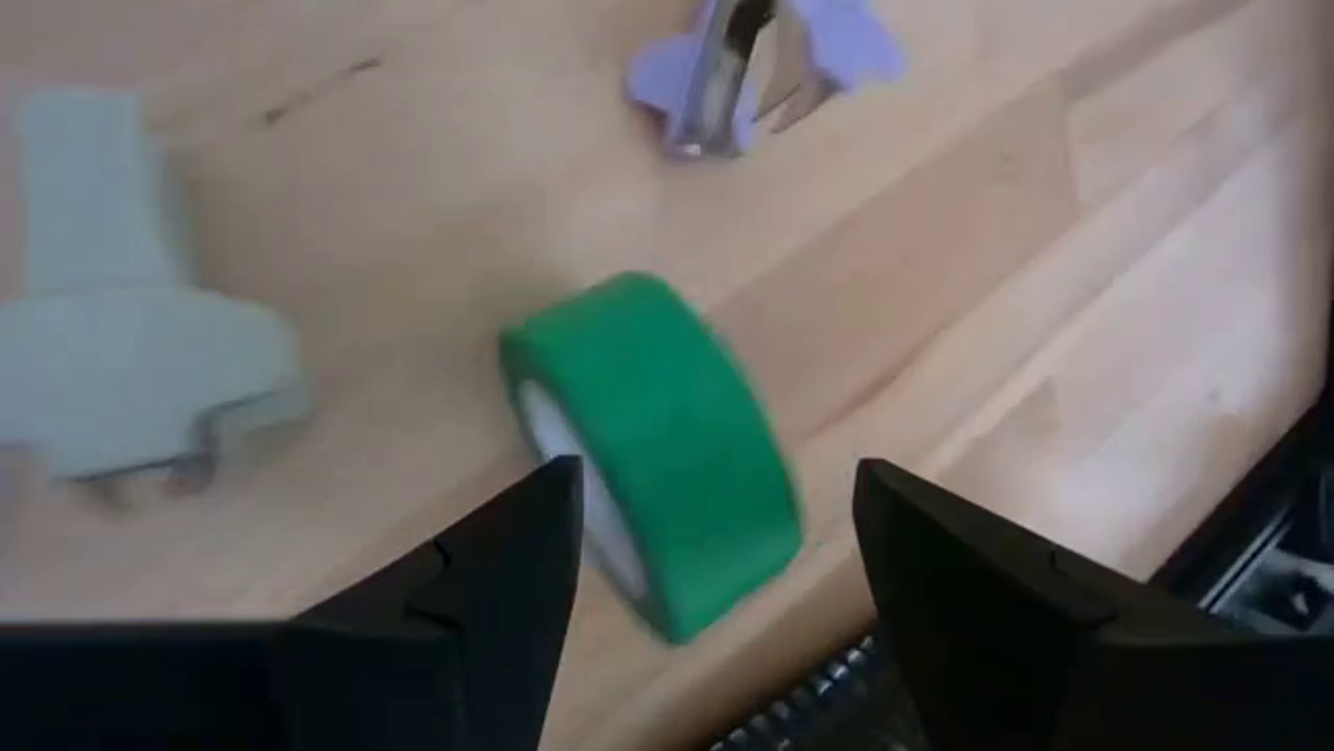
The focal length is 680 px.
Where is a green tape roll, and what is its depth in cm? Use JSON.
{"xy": [632, 397], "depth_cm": 10.2}
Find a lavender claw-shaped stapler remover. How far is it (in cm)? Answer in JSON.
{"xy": [830, 49], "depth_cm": 10.8}
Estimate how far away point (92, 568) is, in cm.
11.2
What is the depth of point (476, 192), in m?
0.126
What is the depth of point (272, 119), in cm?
10.8
